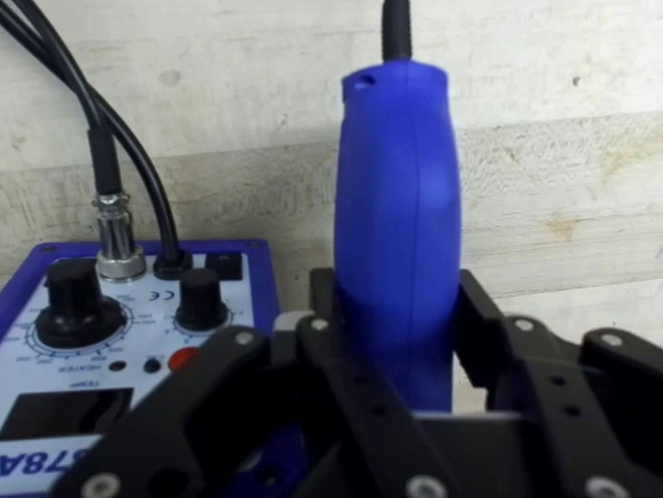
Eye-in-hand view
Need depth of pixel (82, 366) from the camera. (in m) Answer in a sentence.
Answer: The distance from the camera to pixel (82, 366) is 0.145 m.
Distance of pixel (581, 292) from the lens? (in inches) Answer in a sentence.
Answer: Pixel (581, 292) is at a depth of 11.2 in.
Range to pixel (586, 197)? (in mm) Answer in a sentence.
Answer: Measured from the camera, pixel (586, 197) is 258 mm away.
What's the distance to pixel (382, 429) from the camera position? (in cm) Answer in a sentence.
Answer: The distance from the camera to pixel (382, 429) is 8.4 cm.
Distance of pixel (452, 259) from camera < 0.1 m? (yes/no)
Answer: no
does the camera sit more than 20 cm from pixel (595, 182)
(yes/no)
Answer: yes
